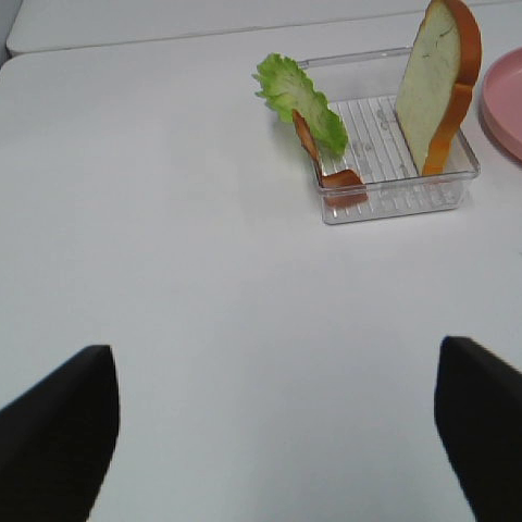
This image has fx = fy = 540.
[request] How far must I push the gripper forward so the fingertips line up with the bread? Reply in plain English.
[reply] Along where the gripper points, the separation between its tips and the bread is 35.9 cm.
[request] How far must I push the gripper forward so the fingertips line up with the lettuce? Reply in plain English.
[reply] Along where the gripper points, the separation between its tips and the lettuce is 42.0 cm.
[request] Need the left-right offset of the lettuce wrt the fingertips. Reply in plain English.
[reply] The left-right offset of the lettuce with respect to the end effector is 1.8 cm to the right.
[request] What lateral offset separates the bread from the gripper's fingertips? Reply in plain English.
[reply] To be in line with the bread, the fingertips should slide 14.4 cm to the right.
